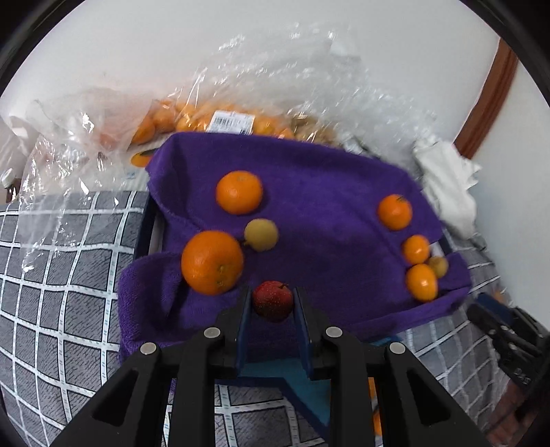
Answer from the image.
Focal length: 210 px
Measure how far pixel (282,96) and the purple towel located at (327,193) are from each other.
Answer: 0.176 m.
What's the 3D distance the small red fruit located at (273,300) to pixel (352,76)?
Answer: 0.374 m.
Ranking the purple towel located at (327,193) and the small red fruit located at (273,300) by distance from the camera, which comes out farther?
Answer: The purple towel.
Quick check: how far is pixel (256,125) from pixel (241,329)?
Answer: 0.252 m.
